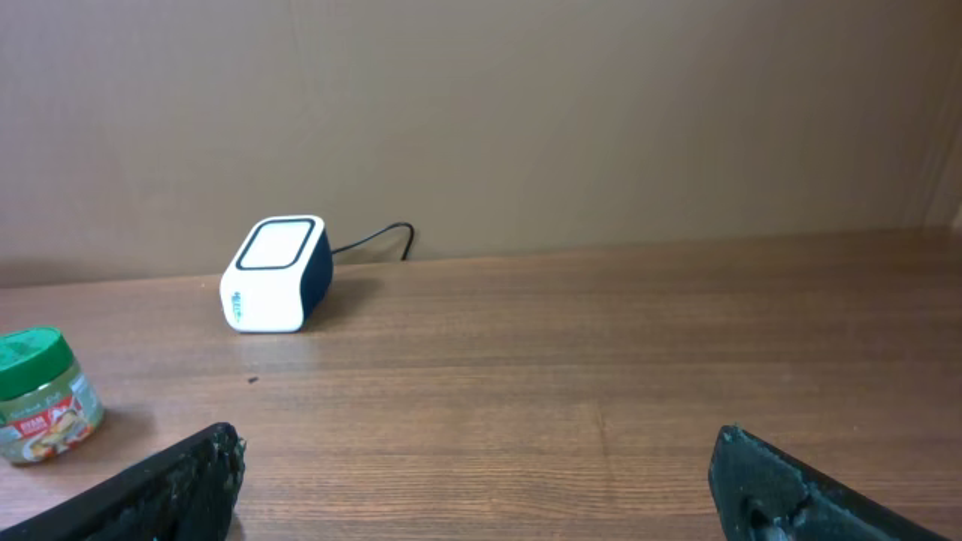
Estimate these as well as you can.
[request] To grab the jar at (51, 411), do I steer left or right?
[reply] left
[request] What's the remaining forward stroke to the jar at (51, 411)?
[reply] 20.7 centimeters
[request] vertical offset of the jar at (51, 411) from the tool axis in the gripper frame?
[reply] down by 17.2 centimeters
